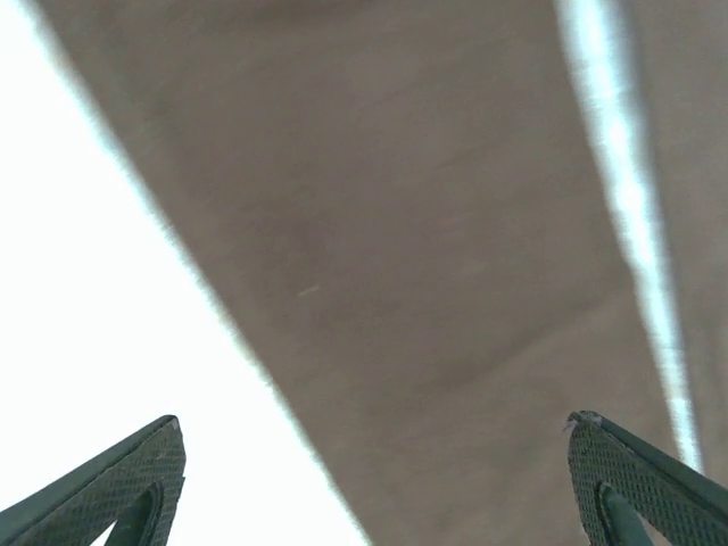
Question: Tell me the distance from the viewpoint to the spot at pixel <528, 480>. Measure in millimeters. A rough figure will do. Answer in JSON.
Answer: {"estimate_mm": 269}

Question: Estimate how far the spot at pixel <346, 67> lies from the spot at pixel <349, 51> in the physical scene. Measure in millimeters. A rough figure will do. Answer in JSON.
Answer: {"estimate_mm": 7}

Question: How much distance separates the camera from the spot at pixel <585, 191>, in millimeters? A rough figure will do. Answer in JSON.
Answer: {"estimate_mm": 251}

